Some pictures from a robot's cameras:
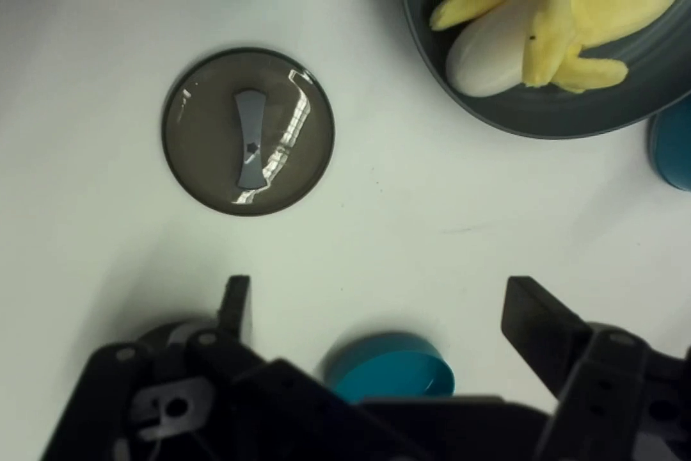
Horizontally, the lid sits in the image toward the left.
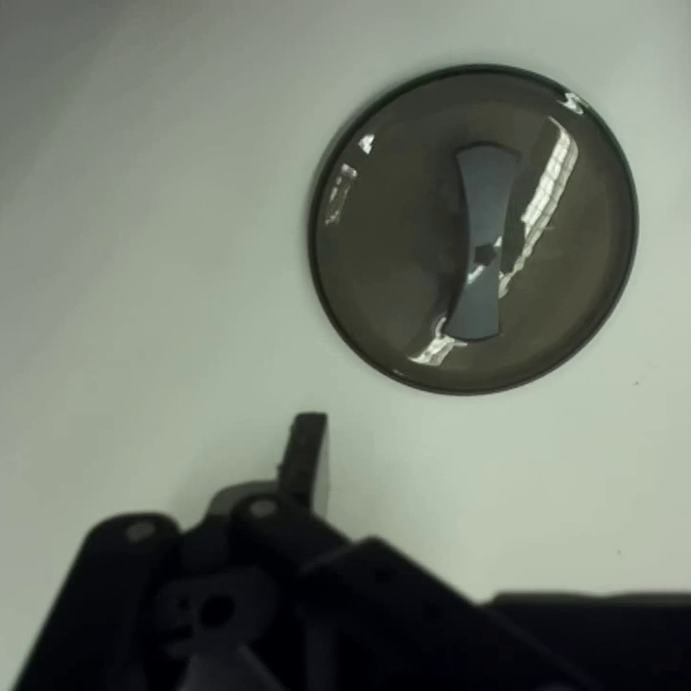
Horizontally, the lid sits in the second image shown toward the right.
